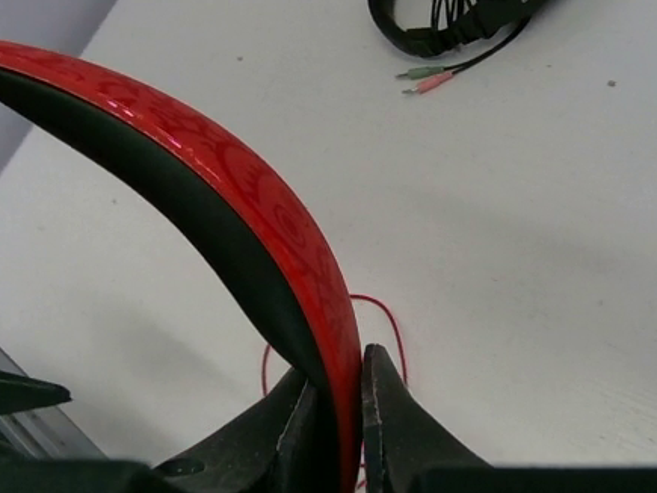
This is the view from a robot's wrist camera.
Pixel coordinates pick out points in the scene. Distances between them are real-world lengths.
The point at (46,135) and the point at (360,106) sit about four hundred eighty-two millimetres from each other.
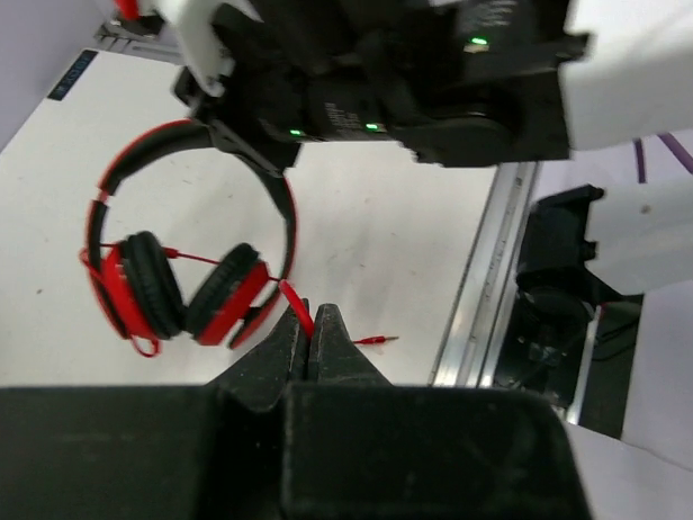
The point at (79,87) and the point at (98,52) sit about seventy-seven millimetres from each other.
